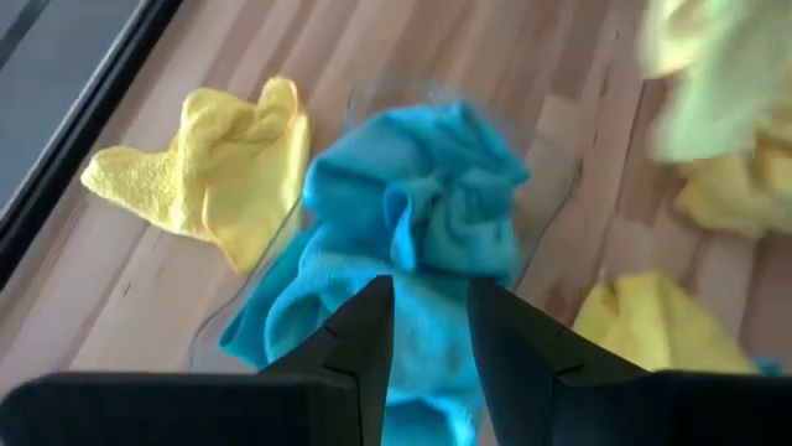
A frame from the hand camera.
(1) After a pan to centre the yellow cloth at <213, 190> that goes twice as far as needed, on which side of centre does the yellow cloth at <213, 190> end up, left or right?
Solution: right
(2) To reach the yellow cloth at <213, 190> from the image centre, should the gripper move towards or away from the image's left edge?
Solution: towards
